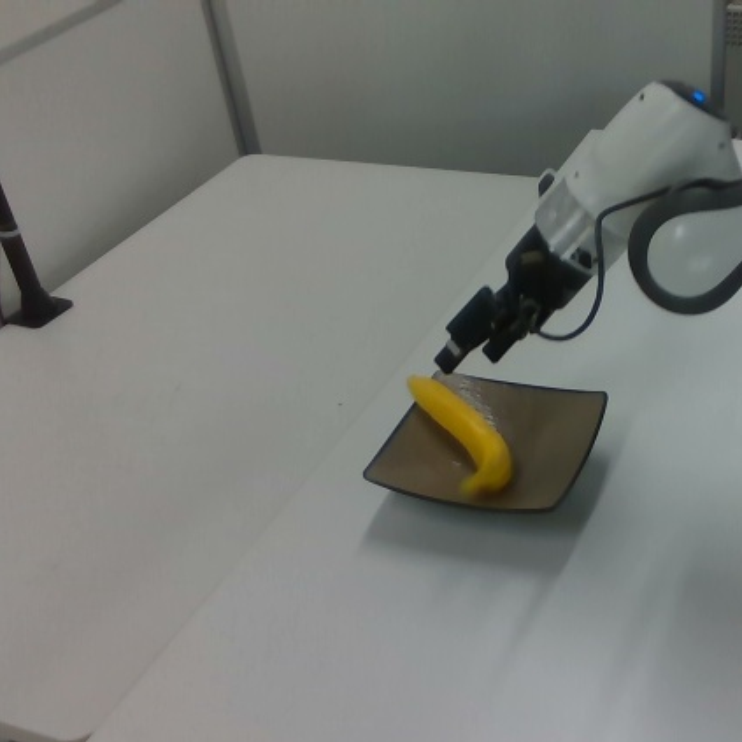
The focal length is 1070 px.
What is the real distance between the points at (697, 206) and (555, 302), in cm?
20.4
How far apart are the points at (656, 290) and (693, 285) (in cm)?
3.3
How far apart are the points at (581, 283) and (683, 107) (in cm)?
18.9
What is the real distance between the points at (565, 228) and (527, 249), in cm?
5.1
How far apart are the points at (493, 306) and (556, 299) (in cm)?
6.3
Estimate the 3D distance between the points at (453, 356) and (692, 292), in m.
0.268
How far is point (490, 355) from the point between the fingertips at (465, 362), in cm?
4.4
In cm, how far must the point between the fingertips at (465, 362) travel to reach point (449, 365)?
5.4
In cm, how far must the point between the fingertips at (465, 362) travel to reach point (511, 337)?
5.7
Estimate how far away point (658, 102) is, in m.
0.903
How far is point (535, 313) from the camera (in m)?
1.050
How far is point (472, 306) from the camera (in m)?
0.990
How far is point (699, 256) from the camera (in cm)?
84.3
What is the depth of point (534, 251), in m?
0.987
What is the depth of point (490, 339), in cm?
102.3
